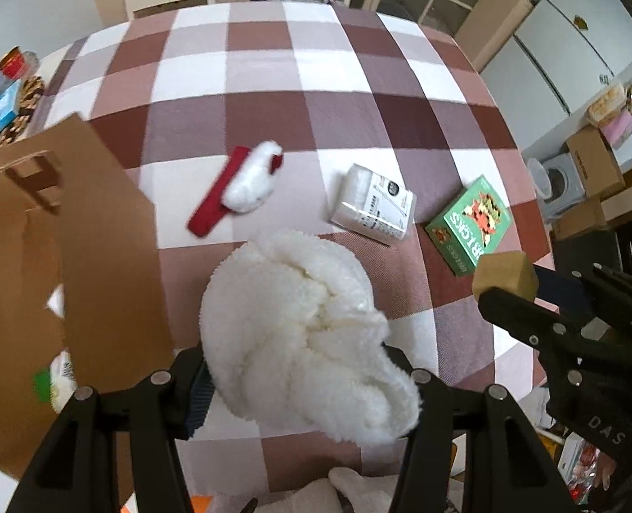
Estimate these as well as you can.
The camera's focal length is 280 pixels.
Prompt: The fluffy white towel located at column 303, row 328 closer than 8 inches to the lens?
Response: yes

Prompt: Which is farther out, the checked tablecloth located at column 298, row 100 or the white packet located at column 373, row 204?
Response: checked tablecloth

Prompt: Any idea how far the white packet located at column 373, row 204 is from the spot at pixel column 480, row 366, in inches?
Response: 9.5

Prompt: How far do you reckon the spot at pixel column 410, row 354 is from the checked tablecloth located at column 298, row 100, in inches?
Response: 12.3

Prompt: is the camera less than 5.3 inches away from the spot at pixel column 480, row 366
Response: no

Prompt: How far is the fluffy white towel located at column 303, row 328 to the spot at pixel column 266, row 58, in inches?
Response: 14.2

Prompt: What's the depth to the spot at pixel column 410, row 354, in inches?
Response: 10.5

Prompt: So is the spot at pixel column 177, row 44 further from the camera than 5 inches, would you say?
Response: yes

